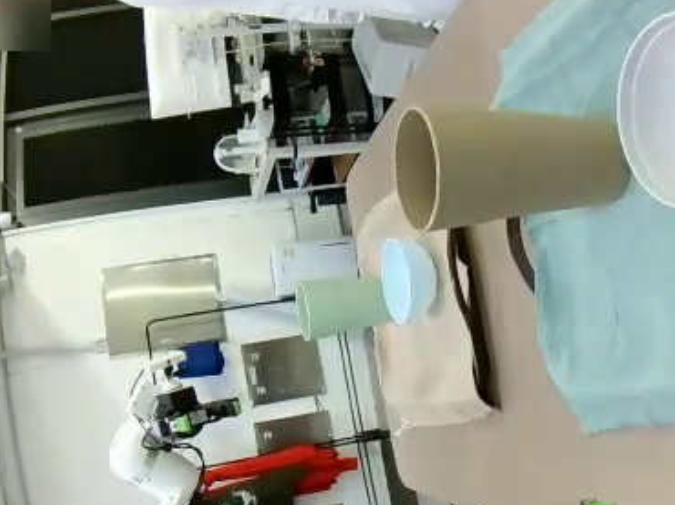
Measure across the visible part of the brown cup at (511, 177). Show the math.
Actual span: about 7.1 cm
Edge pixels: (511, 112), (511, 216)
Span in pixels = 216 - 112 = 104 px
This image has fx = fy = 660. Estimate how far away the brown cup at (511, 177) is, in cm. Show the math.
Depth = focal length * actual span / span in pixels = 660 * 7.1 / 104 = 45.1 cm
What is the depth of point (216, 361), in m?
4.012
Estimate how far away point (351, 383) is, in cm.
447.4
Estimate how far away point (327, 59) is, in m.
2.888
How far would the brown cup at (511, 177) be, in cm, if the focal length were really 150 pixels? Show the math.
Depth = focal length * actual span / span in pixels = 150 * 7.1 / 104 = 10.2 cm
